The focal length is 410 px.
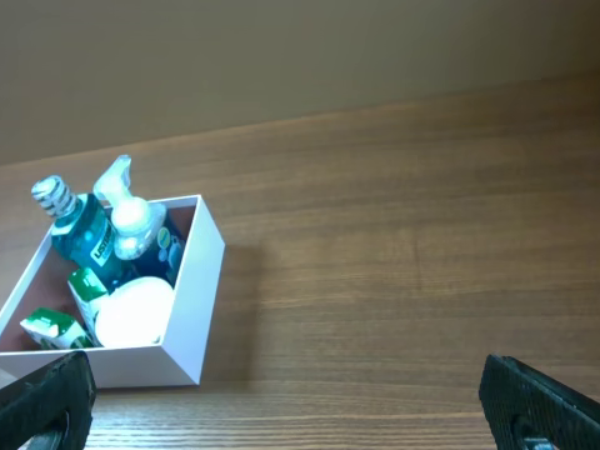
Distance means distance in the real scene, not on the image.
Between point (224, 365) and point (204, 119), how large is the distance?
460 mm

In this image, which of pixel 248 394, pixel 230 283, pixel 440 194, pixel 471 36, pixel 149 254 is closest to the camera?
pixel 248 394

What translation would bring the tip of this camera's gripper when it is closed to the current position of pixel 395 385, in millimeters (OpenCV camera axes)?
(90, 116, 284)

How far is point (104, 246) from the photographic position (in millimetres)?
449

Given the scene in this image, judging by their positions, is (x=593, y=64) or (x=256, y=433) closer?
(x=256, y=433)

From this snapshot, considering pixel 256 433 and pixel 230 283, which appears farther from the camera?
pixel 230 283

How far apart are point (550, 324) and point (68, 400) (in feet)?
1.401

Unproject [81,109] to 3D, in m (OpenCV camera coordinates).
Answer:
(-0.386, -0.205, 0.711)

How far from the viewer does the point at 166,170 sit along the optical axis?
2.237ft

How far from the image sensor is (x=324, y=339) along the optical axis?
0.423 metres

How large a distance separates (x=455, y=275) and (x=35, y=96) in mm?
730

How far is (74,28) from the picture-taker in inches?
23.84

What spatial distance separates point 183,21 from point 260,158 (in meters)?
0.231

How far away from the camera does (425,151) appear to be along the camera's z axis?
593 millimetres

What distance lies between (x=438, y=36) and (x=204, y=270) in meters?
0.488

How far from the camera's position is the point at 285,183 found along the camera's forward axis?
0.603 metres

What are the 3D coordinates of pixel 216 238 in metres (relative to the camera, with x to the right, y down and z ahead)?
(-0.104, 0.017, 0.510)

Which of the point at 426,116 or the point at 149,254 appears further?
the point at 426,116

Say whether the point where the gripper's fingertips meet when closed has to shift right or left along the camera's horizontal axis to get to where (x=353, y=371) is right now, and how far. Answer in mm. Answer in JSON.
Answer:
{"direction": "right", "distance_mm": 52}

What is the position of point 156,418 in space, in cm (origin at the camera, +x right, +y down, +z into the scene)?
(-14.2, 19.1, 39.9)

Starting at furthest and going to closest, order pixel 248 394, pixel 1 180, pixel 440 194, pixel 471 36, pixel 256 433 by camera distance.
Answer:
1. pixel 1 180
2. pixel 471 36
3. pixel 440 194
4. pixel 248 394
5. pixel 256 433

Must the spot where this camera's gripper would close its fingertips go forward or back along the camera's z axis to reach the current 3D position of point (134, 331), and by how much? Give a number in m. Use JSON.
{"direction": "forward", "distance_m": 0.282}

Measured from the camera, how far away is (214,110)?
71.0cm

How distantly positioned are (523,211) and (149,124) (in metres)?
0.619

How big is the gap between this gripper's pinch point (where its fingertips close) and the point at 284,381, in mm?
328

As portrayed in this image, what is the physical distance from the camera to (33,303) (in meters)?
0.442

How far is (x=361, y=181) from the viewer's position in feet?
1.885
